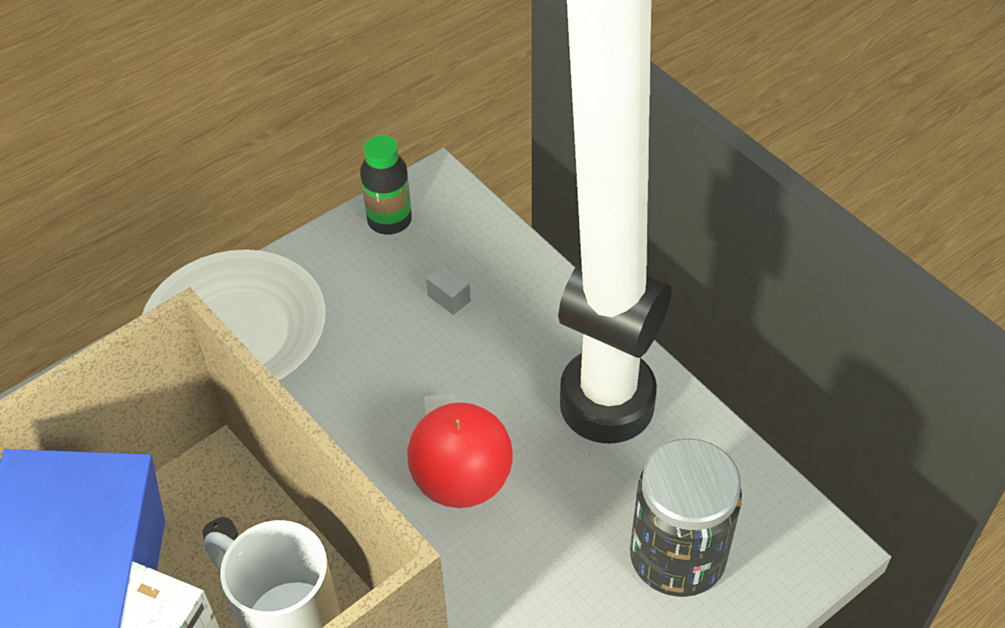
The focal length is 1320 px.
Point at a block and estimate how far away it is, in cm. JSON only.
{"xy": [448, 290], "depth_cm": 117.0}
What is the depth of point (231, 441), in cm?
110.2
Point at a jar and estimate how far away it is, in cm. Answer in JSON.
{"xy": [685, 517], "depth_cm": 92.1}
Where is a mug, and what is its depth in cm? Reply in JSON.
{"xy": [275, 576], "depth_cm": 100.2}
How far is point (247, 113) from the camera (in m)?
2.265
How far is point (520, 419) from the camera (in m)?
1.115
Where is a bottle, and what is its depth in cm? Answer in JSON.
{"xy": [385, 186], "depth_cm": 119.7}
